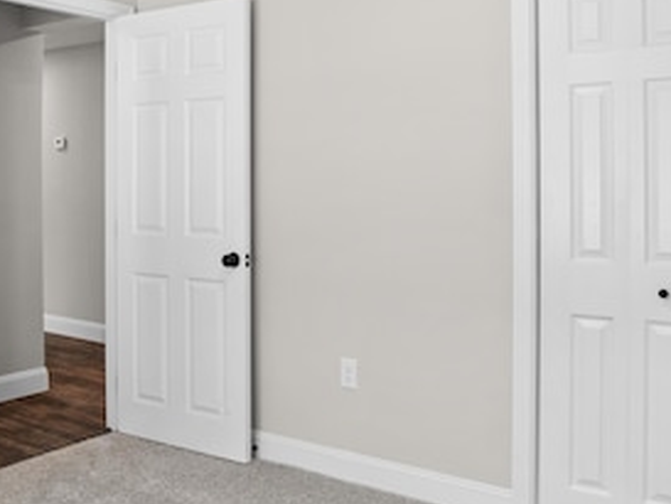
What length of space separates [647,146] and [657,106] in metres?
0.13

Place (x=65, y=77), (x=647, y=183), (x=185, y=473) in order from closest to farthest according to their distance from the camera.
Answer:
(x=647, y=183), (x=185, y=473), (x=65, y=77)

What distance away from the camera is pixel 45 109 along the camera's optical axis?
6.53 m

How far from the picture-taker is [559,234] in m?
2.96

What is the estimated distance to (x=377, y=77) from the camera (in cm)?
327

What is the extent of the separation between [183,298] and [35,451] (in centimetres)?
99

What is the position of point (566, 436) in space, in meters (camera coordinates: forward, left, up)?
(3.02, -0.81, -0.64)

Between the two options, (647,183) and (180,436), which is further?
(180,436)

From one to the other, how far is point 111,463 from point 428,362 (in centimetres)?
147

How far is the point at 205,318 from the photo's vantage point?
3.71 metres

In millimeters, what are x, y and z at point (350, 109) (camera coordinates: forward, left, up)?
(3354, -56, 591)

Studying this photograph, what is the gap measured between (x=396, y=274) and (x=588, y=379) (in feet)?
2.63

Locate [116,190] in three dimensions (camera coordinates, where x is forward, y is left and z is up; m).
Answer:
(3.95, 1.08, 0.31)

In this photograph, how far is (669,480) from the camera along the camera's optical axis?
2.85 metres

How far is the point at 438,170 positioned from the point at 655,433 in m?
1.17

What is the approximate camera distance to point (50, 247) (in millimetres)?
6517

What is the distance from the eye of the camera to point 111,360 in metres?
4.04

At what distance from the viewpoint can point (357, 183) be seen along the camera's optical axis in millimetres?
3362

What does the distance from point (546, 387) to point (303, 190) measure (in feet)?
4.12

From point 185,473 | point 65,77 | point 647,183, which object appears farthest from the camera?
point 65,77

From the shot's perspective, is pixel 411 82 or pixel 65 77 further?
pixel 65 77

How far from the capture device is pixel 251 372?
146 inches

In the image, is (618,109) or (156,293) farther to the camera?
(156,293)
